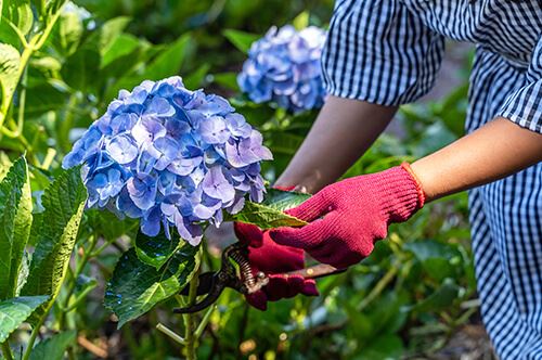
<question>I need the length of the pruning shears at <241, 278>. In metres, please.</question>
<answer>0.19</answer>
<question>How far does the green leaf at <55, 234> extend at its longest? In metres, please.</question>
<answer>0.16</answer>
<question>narrower than 0.03 m, the red gardening glove at <352, 216>?</question>
<answer>No</answer>
